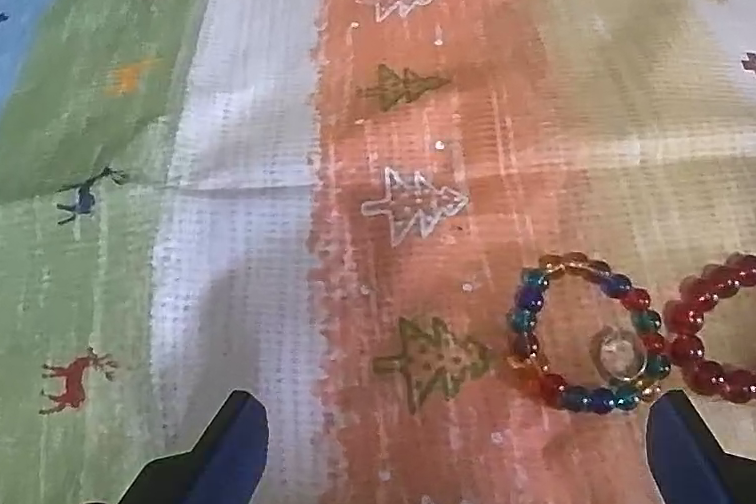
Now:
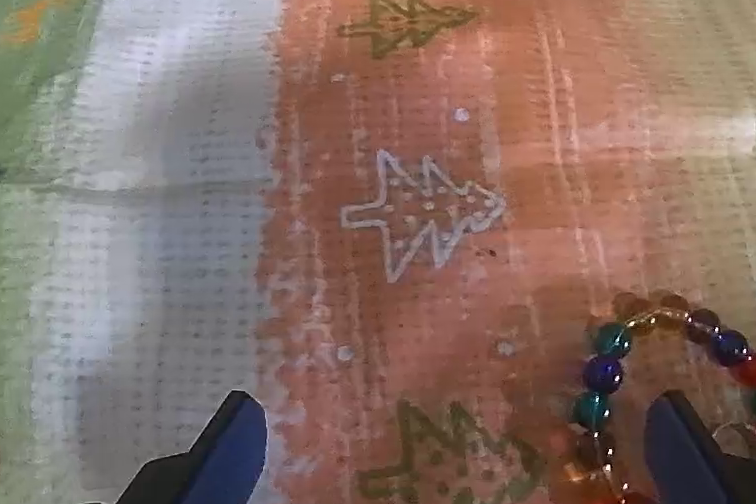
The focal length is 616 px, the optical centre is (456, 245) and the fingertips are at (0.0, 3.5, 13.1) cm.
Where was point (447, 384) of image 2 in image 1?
[430, 306]
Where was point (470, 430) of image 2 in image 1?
[444, 333]
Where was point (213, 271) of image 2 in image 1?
[278, 239]
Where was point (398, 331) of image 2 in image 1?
[399, 275]
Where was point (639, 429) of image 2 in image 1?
[556, 336]
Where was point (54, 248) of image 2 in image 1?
[170, 223]
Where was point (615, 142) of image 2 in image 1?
[540, 160]
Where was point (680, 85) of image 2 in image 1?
[584, 121]
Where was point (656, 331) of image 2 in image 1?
[567, 276]
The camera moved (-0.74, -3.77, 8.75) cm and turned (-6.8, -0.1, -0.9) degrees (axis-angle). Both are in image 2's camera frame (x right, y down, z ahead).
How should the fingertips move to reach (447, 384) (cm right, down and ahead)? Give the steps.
Match in image 1: (430, 306)
Lens distortion: small
Without the rotation = (430, 306) rotated by (6.8, 0.1, 0.9) degrees = (431, 232)
Shift in y = 232 − 384 = -152 px
Pixels from centre = 232 − 245 = -13 px
Depth = (focal length × move down − pixels from centre × move ahead) ÷ shift = (616 × (-3.77) − (-13) × 8.75) ÷ (-152) = (-2322.32 − (-113.75)) ÷ (-152) = -2208.57 ÷ (-152) = 14.5 cm
Right of the camera = (x − centre x) × depth ÷ focal length = (447 − 456) × 14.5 ÷ 616 = -0.2 cm
Down from the camera = (y − centre y) × depth ÷ focal length = (384 − 245) × 14.5 ÷ 616 = 3.3 cm
Offset = (right, down, depth) − fingertips = (-0.2, 3.3, 14.5) − (0.0, 3.5, 13.1) = (-0.2, -0.2, 1.4) cm
Between the fingers? maybe
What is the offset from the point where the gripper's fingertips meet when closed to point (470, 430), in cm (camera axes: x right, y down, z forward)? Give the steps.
Match in image 1: (444, 333)
Lens distortion: small
Without the rotation = (444, 333) rotated by (6.8, 0.1, 0.9) degrees = (444, 259)
Shift in y = 259 − 430 = -171 px
Pixels from centre = 259 − 245 = 14 px
Depth = (focal length × move down − pixels from centre × move ahead) ÷ shift = (616 × (-3.77) − 14 × 8.75) ÷ (-171) = (-2322.32 − 122.5) ÷ (-171) = -2444.82 ÷ (-171) = 14.3 cm
Right of the camera = (x − centre x) × depth ÷ focal length = (470 − 456) × 14.3 ÷ 616 = 0.3 cm
Down from the camera = (y − centre y) × depth ÷ focal length = (430 − 245) × 14.3 ÷ 616 = 4.3 cm
Offset = (right, down, depth) − fingertips = (0.3, 4.3, 14.3) − (0.0, 3.5, 13.1) = (0.3, 0.8, 1.2) cm
Between the fingers? maybe
